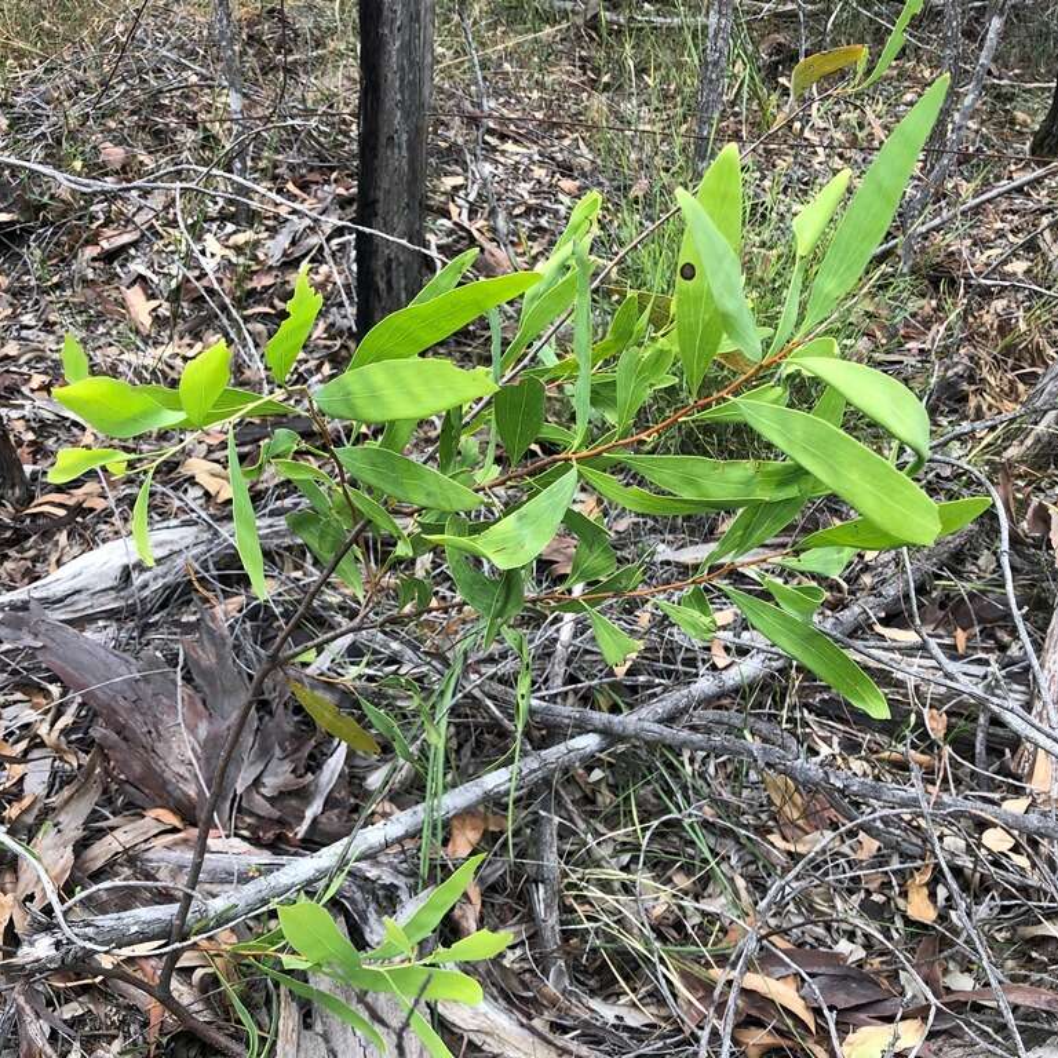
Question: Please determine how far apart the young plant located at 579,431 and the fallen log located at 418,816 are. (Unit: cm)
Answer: My estimate is 74.0 cm.

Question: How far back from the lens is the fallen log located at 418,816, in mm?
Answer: 1462 mm.

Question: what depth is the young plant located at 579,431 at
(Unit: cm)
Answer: Depth: 89.1 cm.

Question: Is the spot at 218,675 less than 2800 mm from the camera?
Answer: Yes.

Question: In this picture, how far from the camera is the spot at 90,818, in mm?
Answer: Close to 1561 mm.

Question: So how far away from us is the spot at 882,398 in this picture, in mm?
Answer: Approximately 683 mm.

